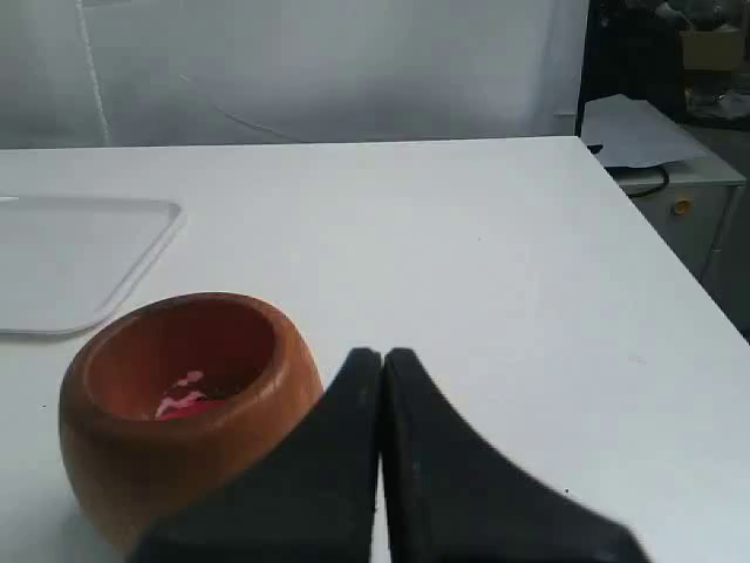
TCP approach offset of the mortar at (x=189, y=415) = 8cm
gripper lateral delta to the mortar at (x=189, y=415) = left by 7cm
